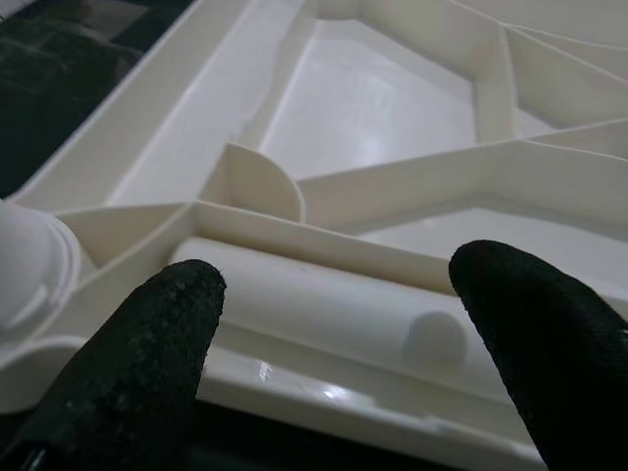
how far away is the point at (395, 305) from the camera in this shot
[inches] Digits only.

4.7

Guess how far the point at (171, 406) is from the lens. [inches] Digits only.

2.7

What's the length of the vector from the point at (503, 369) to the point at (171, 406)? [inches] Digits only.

2.5

